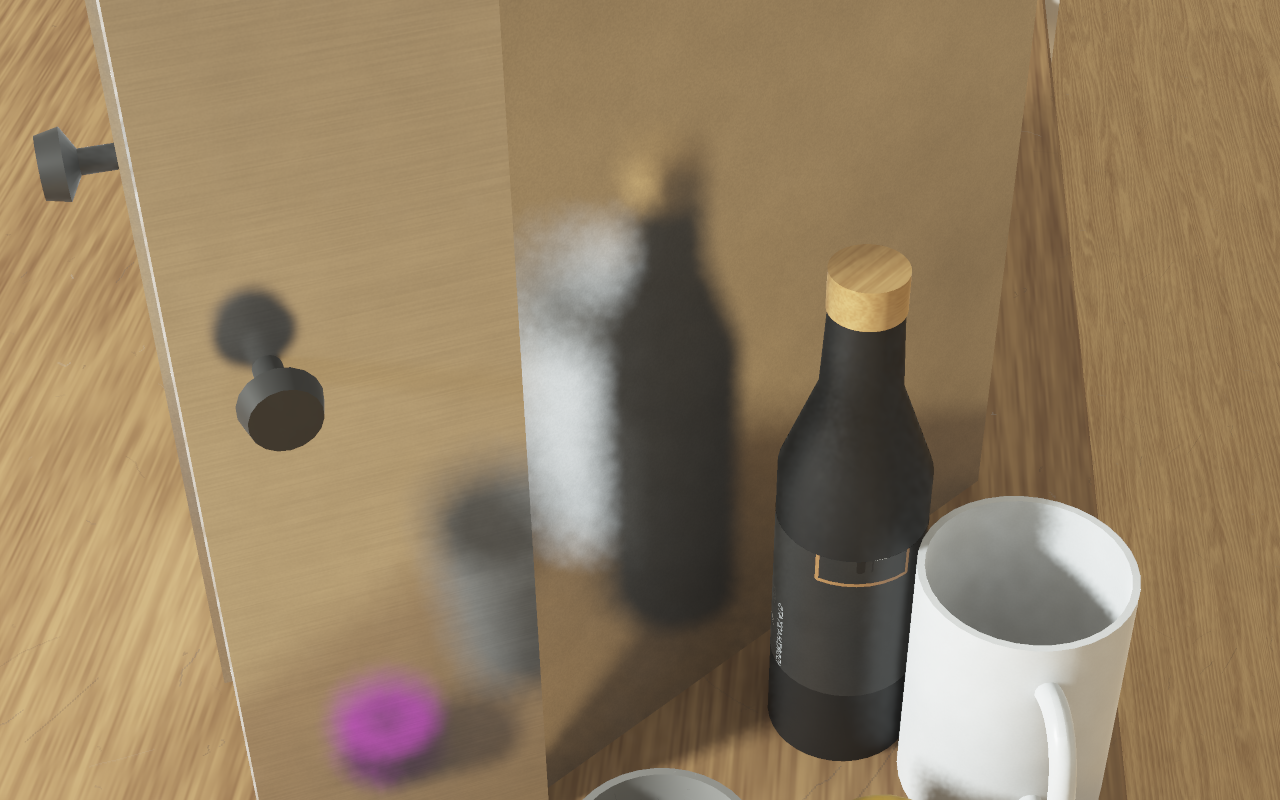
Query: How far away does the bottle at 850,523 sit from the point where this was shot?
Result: about 30.5 in
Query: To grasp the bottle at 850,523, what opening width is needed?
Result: about 2.3 in
